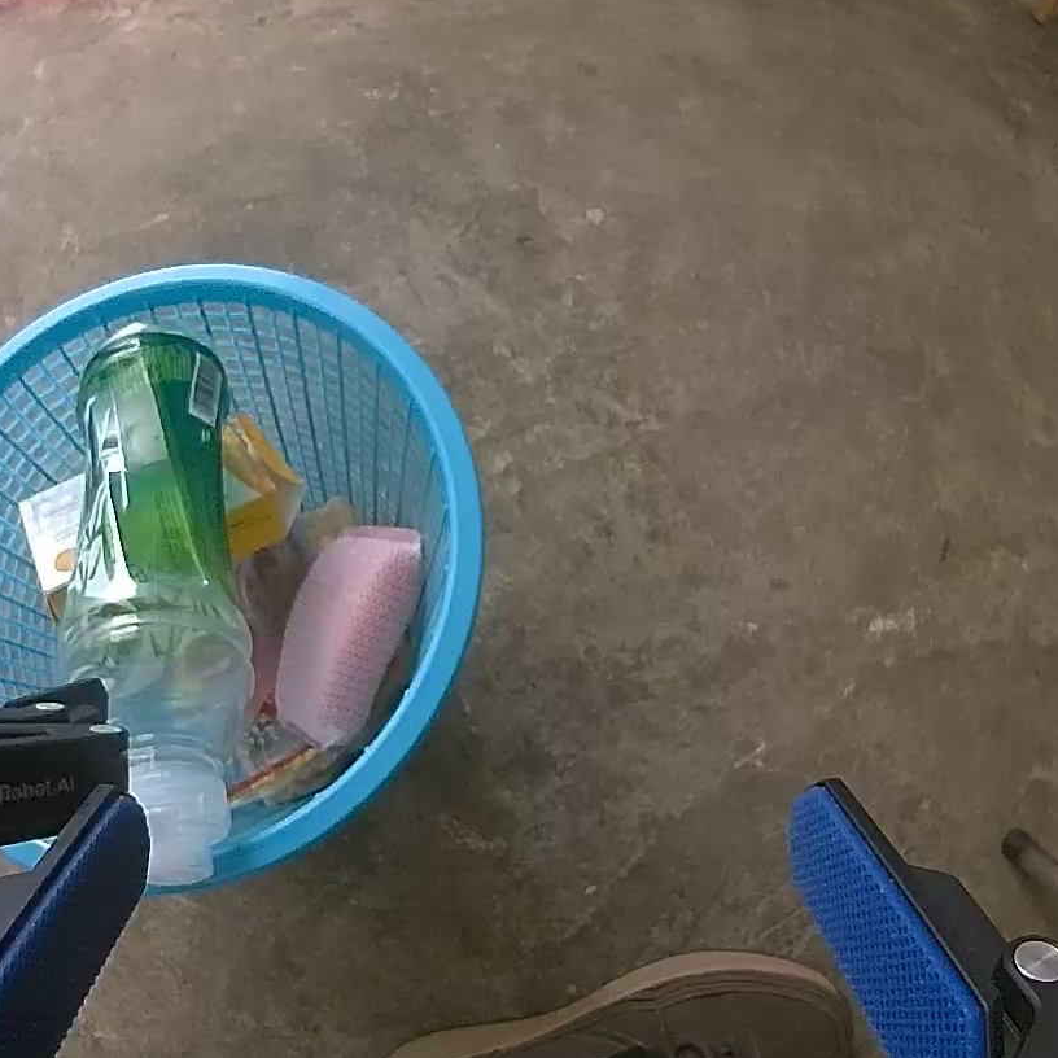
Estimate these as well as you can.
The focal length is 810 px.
A scan reads the image's pixels row by row starting from the top. Which does it reach first, the shoe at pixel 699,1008 or the pink sponge-like block at pixel 361,593? the pink sponge-like block
Drawing a vertical divider line midway between the pink sponge-like block at pixel 361,593 and the shoe, which side of it is the pink sponge-like block at pixel 361,593 on, left or right? left
If a spotlight crossed the photo starting at the right edge, would it light the shoe before or after lighting the centre? before
